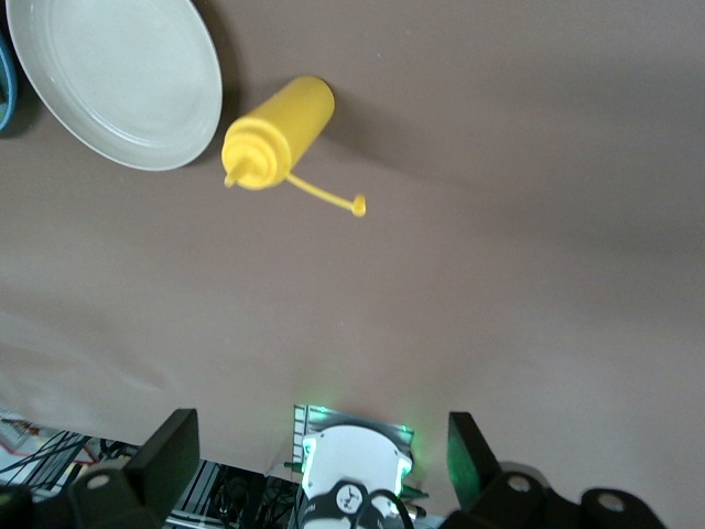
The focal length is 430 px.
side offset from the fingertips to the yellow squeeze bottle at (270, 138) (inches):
1.7 left
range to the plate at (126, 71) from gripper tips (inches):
15.8
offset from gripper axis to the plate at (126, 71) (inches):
8.1 left; 8.5 up
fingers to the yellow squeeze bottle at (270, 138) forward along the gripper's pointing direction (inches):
5.0
